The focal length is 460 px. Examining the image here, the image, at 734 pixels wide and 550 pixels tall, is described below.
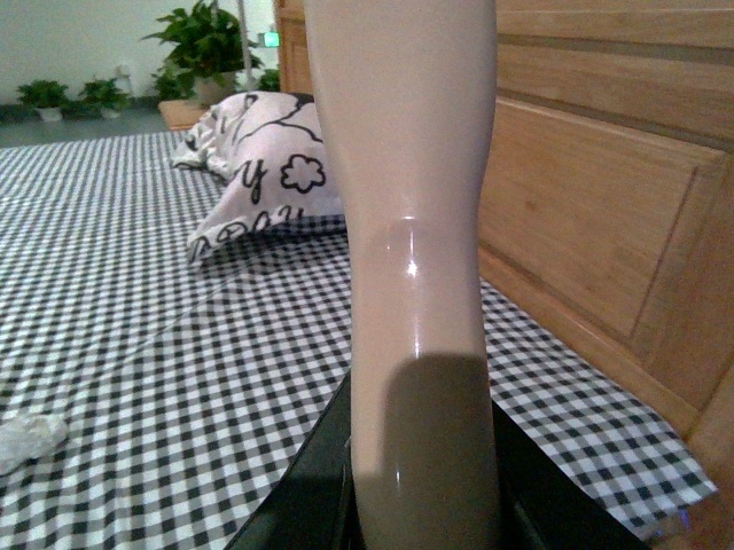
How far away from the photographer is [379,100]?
0.090 metres

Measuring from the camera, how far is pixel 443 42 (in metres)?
0.091

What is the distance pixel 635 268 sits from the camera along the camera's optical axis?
1.515ft

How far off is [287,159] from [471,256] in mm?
665

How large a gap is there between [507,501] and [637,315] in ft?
1.554

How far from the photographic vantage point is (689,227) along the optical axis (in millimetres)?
407

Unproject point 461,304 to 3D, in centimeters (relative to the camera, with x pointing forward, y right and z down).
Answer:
(7.5, 1.5, 0.4)

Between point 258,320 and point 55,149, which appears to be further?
point 55,149

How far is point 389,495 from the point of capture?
6.5cm

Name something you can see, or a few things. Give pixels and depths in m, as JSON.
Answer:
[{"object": "beige brush handle", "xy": [406, 206], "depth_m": 0.082}]

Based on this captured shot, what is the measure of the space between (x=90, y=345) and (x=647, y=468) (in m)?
0.611

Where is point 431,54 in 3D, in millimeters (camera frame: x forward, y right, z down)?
(90, 13, -45)

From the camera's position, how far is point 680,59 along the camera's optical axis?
39.3 centimetres

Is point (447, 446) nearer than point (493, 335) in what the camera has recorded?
Yes

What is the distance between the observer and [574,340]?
55.4 cm

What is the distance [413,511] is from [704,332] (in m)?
0.455

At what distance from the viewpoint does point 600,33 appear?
1.509 feet
